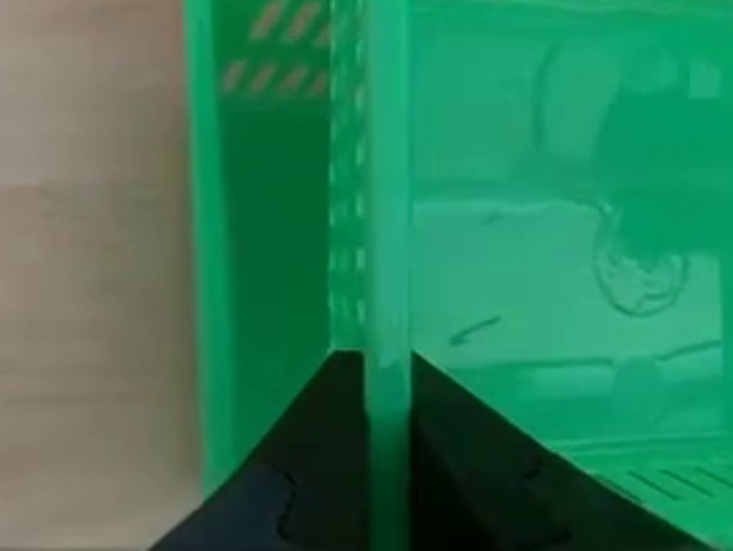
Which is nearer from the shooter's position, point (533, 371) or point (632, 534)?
point (632, 534)

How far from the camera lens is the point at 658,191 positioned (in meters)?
0.196

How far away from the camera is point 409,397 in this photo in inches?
3.51

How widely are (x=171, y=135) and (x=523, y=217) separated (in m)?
0.079

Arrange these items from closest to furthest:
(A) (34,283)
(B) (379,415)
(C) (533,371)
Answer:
(B) (379,415), (A) (34,283), (C) (533,371)

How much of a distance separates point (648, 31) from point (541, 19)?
0.027 metres

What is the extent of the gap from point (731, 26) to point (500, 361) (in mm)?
98

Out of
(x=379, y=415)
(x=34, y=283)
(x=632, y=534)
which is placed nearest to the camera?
(x=632, y=534)

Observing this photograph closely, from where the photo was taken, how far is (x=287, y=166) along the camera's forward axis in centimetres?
18.2

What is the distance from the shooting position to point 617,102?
0.191 meters

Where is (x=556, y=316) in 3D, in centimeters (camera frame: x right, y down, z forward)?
(4.2, 0.9, 18.8)

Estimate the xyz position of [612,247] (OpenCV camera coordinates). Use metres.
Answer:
(0.055, -0.007, 0.193)

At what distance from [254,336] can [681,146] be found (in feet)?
0.354

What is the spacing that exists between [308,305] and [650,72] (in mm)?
95

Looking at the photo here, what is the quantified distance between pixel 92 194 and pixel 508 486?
12.4 centimetres

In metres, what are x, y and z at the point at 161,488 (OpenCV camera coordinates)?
(-0.043, 0.045, 0.172)

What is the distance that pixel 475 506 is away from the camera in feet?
0.222

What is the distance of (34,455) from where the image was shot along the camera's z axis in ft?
0.527

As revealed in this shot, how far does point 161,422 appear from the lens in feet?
0.566

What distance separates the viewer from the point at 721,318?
0.669 ft

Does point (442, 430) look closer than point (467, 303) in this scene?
Yes

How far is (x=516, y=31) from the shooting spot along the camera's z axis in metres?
0.182

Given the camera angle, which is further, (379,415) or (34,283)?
(34,283)
